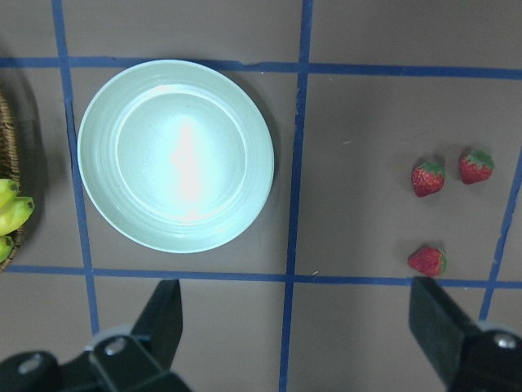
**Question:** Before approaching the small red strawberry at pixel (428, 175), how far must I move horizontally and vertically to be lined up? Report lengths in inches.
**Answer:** 6 in right, then 0 in up

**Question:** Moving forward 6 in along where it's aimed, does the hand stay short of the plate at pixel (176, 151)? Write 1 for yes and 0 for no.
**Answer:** 1

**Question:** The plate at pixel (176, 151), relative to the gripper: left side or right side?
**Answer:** left

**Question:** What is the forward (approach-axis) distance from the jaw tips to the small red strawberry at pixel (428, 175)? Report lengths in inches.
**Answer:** approximately 9 in

